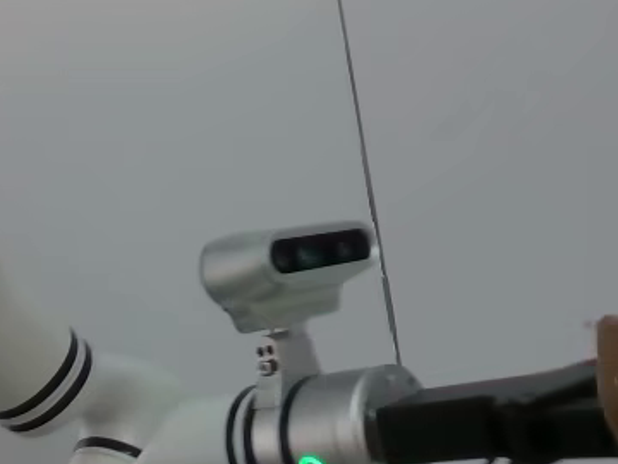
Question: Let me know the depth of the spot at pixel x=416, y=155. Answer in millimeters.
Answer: 816 mm

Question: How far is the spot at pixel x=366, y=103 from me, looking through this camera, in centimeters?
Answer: 81.4 cm

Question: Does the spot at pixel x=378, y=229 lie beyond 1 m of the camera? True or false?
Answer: False

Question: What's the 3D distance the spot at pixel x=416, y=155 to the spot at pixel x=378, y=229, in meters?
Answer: 0.065 m

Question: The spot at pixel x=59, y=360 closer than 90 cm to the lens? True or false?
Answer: True

